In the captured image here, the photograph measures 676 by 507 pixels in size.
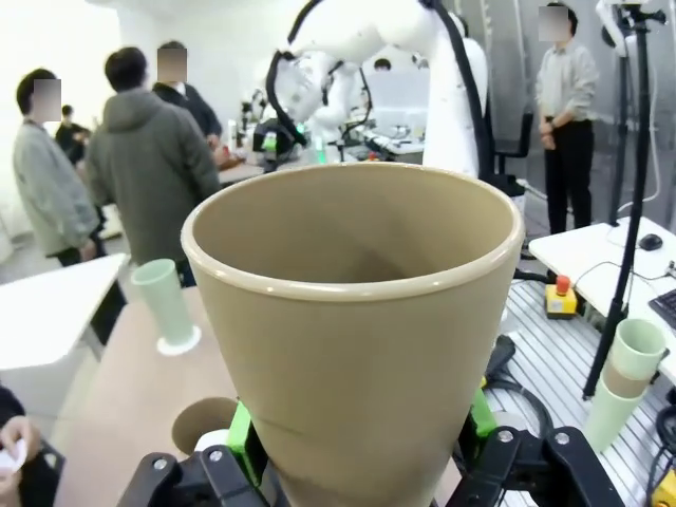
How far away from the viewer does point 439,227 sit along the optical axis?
4.44 inches

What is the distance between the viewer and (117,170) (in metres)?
1.191

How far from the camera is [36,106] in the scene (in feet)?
4.022

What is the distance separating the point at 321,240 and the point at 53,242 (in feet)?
5.774

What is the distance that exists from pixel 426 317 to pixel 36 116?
6.180ft

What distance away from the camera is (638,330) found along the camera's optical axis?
340 millimetres

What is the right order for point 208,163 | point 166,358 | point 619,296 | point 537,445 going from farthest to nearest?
point 208,163 → point 166,358 → point 619,296 → point 537,445

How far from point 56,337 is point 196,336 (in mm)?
391

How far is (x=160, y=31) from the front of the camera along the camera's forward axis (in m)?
3.352

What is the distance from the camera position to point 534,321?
67.8 centimetres

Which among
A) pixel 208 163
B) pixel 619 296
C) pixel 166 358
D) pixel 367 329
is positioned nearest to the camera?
pixel 367 329

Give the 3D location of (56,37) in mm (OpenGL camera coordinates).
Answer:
(-2715, 2216, -2604)

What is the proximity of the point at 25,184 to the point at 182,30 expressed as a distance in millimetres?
3102

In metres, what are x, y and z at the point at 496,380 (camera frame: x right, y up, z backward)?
(0.274, -0.197, -0.574)

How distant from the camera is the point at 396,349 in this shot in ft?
0.207

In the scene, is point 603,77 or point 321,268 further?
point 603,77

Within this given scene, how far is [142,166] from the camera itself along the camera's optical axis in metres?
1.195

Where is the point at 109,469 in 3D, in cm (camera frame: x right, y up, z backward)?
(-32.3, -30.3, -43.5)

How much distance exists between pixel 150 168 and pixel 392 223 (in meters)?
1.302

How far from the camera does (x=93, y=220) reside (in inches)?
60.66

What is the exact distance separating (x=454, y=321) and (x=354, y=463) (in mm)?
46

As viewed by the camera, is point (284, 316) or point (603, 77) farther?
point (603, 77)
